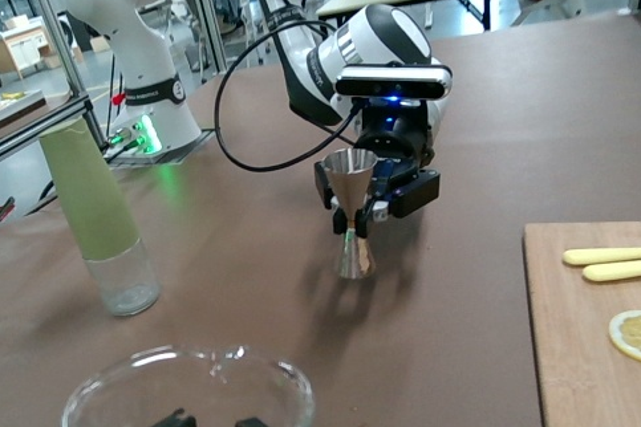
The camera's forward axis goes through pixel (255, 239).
Input: how far is the tall olive-green sleeved bottle from the camera along each axis (x right, y down, z forward)? give three numbers in cm.
Output: (-17.8, -4.5, 55.4)
